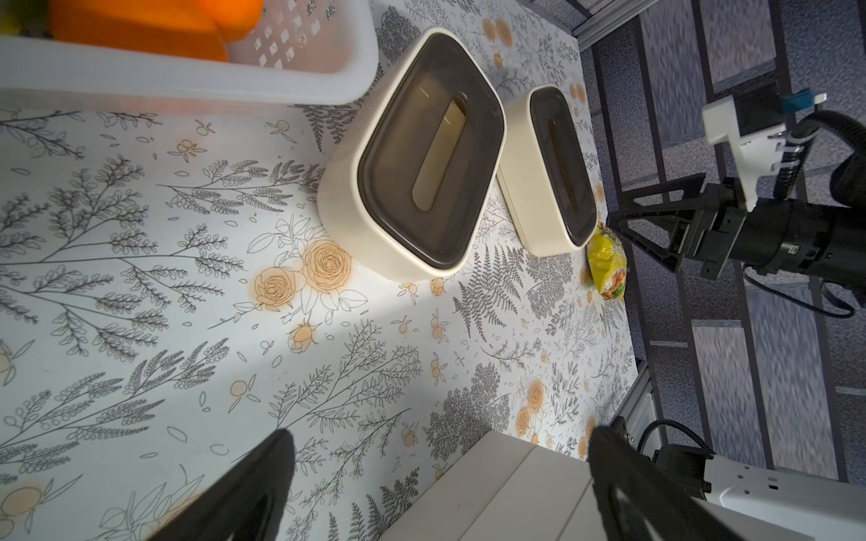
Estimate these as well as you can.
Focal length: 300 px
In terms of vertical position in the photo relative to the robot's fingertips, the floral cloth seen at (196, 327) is further up.
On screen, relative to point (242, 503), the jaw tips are higher.
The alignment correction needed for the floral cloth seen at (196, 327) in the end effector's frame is 5.8 inches left and 1.0 inches down.
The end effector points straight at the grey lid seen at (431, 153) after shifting 0.2 inches left and 2.2 inches up.
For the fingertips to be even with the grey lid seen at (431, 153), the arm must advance 7.7 inches.
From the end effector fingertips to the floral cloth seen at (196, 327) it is 6.8 inches.
